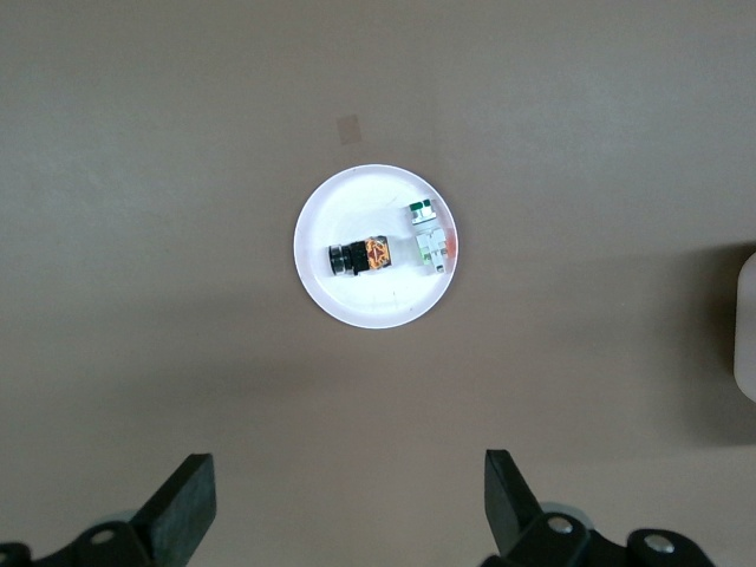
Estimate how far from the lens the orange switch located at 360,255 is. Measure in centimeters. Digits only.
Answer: 50.7
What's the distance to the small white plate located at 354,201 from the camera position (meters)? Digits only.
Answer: 0.520
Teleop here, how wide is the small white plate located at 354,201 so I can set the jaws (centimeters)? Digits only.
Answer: 18.8
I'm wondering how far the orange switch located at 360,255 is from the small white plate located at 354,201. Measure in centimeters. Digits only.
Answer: 6.5
